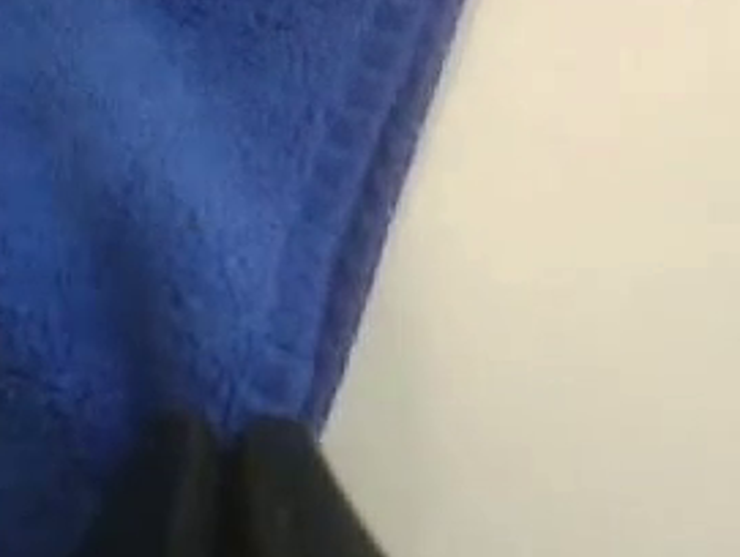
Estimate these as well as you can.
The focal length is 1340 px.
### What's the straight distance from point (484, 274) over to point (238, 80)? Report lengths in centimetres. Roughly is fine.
Around 3 cm.

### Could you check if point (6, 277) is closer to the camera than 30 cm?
Yep.

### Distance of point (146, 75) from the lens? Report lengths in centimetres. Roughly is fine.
Around 14 cm.

